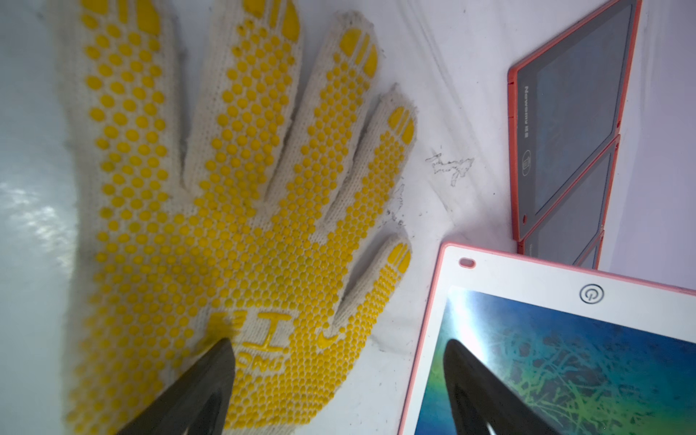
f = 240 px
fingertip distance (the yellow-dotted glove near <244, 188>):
0.070 meters
